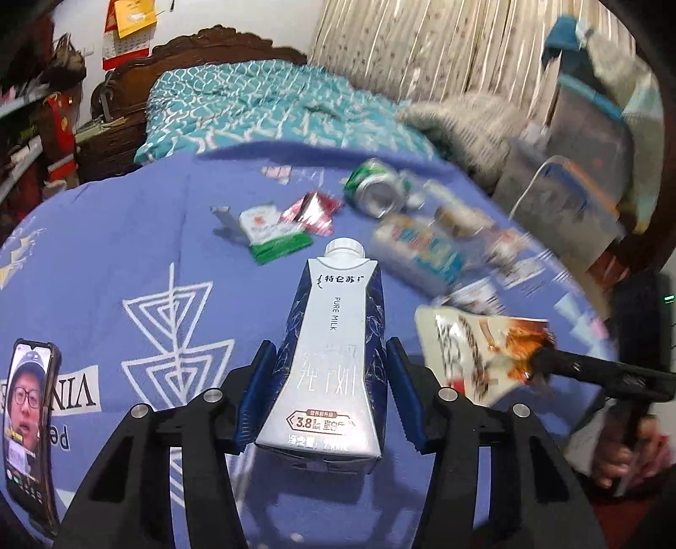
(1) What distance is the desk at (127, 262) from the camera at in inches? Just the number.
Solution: 8.2
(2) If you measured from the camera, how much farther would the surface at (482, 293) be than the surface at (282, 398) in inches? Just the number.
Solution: 5.7
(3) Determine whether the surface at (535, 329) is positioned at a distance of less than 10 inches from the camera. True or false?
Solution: true
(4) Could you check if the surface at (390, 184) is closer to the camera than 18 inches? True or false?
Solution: true
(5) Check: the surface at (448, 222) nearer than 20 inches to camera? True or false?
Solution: true
